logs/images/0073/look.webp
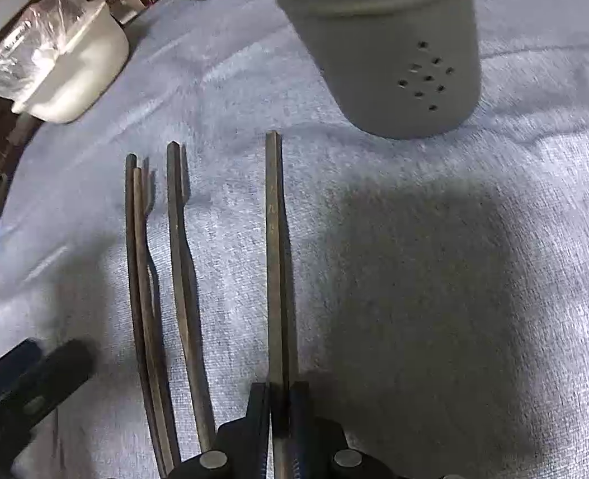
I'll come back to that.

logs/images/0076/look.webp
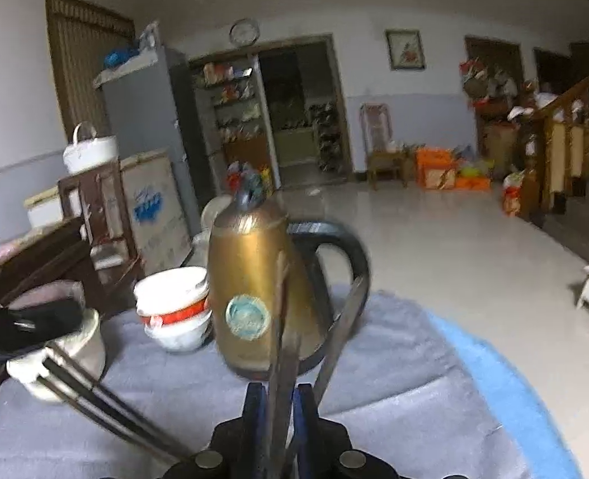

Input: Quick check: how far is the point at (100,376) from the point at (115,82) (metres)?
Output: 2.837
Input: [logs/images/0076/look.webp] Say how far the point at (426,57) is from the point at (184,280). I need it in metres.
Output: 4.755
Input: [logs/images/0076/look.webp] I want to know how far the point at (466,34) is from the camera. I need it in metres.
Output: 3.782
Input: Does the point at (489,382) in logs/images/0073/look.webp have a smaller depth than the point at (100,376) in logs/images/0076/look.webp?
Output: yes
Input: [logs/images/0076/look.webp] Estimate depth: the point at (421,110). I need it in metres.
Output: 4.205
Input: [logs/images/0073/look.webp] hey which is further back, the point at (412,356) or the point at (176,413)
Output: point at (176,413)
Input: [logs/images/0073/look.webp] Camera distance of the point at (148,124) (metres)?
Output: 0.293
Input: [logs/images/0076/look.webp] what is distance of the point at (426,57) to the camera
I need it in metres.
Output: 3.962
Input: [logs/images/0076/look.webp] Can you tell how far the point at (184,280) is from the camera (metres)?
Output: 0.489
